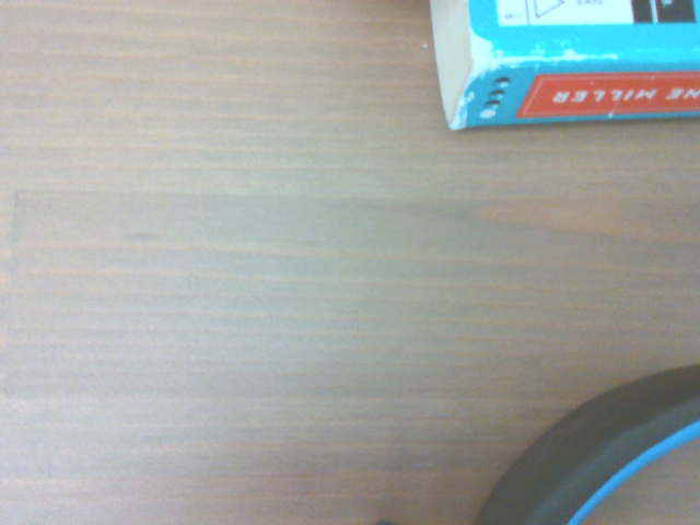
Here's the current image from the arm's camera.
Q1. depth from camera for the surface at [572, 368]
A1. 165 millimeters.

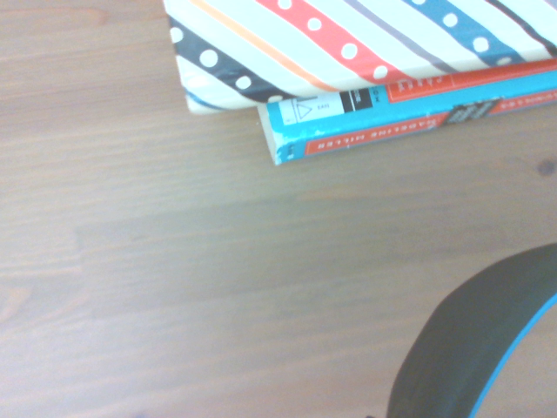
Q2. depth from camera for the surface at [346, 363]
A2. 259 millimeters.

